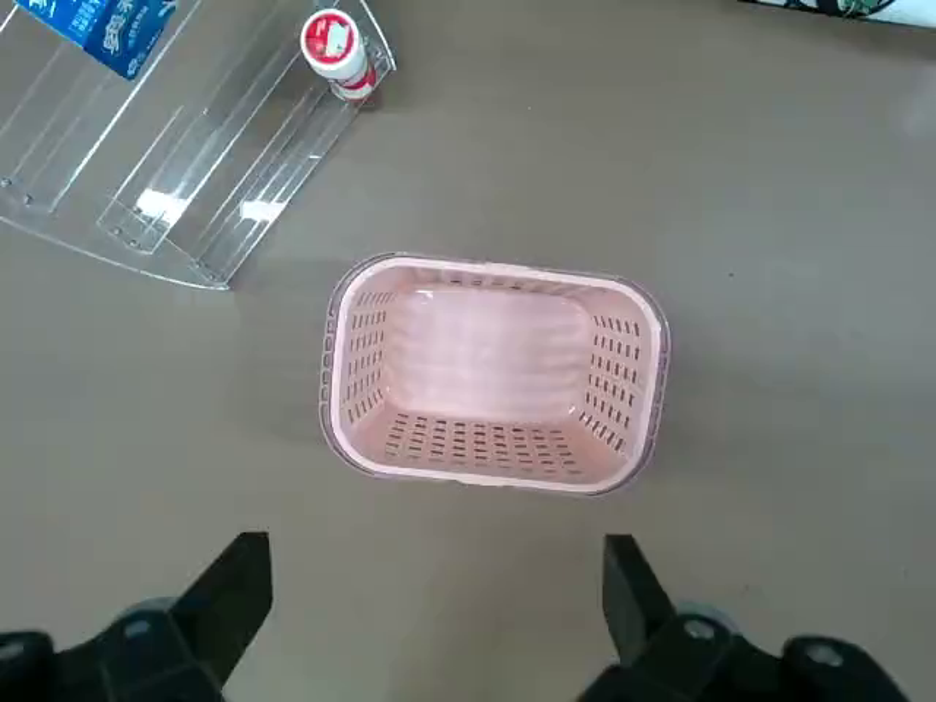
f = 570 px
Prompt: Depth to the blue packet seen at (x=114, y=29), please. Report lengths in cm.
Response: 39.0

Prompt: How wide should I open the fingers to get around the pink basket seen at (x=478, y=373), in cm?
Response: 19.6

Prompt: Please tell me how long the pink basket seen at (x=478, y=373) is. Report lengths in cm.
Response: 30.1

